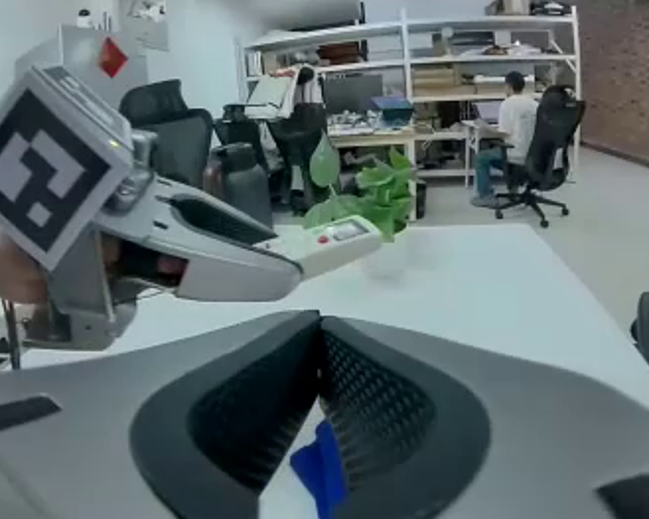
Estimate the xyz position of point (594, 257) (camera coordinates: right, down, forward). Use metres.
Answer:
(1.777, 0.109, 1.632)

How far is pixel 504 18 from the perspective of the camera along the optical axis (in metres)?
2.057

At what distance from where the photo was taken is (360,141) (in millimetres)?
2165

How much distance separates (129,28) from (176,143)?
1155mm

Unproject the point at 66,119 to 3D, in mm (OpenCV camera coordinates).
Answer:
(-104, -48, 87)

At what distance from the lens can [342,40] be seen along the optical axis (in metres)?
2.848

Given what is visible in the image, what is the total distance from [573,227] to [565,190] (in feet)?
3.007

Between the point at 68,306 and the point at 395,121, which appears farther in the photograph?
the point at 395,121

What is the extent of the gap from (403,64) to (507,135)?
134.6 cm

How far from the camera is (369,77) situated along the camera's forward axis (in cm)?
241.1

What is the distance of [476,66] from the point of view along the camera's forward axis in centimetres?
252.3

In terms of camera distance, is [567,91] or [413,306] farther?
[567,91]

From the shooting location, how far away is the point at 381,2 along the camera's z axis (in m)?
3.508

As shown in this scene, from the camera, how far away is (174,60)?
180.8 cm

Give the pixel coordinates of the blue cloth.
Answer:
(316,472)

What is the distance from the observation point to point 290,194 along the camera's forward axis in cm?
185.0

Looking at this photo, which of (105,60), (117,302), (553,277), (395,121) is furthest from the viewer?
(395,121)

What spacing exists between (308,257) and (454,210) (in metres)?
2.624
